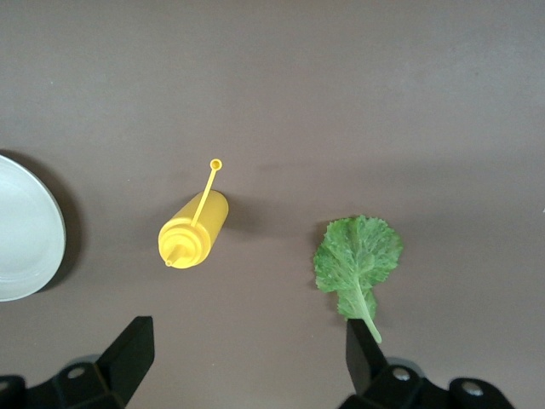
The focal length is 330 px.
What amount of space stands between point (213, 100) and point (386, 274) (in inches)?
12.74

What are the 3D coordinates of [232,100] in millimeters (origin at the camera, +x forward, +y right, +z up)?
(401, -51, 128)

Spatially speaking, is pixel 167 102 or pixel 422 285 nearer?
pixel 167 102

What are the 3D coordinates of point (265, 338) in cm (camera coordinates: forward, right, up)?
(47.9, -1.3, -19.3)

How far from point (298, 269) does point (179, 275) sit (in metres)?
0.164

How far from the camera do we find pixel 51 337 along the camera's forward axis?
471 mm

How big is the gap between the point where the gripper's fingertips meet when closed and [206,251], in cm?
14.8

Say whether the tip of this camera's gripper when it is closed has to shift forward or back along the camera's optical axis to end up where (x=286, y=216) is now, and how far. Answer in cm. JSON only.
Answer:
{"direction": "forward", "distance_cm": 27.2}

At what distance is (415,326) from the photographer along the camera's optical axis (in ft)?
1.573

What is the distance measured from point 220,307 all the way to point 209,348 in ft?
0.232

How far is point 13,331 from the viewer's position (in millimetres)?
467

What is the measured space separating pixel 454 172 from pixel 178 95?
1.194ft

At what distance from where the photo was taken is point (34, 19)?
376mm

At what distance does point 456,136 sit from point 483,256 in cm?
17.4

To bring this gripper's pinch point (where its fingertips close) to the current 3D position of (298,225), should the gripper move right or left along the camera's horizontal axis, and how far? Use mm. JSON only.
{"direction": "right", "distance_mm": 43}

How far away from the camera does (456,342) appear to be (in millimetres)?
487

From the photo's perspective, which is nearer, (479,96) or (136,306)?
(479,96)

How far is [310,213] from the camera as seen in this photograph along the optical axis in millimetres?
436

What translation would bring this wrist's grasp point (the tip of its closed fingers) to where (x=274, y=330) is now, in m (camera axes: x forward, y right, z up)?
(0.312, 0.011, -0.120)

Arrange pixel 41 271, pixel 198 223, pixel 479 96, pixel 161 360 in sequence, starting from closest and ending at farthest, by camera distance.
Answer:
pixel 198 223 < pixel 479 96 < pixel 41 271 < pixel 161 360

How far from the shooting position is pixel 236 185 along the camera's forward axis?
425 mm

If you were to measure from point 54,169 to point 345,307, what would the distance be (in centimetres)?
41.9

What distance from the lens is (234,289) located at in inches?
18.08

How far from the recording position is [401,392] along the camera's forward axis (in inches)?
3.78

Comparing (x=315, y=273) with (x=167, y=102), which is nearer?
(x=167, y=102)

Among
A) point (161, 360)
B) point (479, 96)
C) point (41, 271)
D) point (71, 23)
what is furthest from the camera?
point (161, 360)

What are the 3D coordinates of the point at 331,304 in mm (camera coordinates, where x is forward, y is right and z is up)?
(468, 81, -140)
